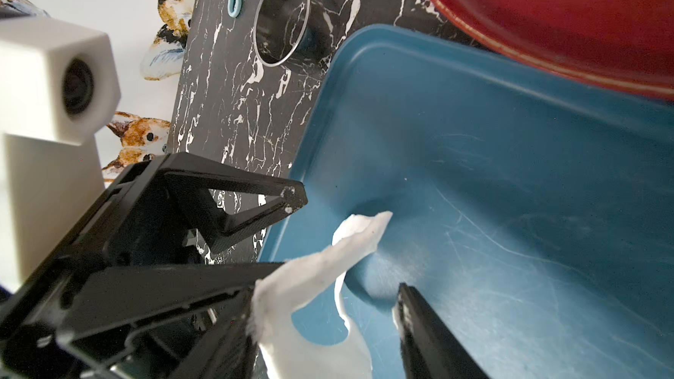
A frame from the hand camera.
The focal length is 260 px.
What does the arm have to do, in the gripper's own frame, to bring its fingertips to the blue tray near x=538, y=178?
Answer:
9.8 centimetres to the right; 2.5 centimetres up; 4.1 centimetres forward
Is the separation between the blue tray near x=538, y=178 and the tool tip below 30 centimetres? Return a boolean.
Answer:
True
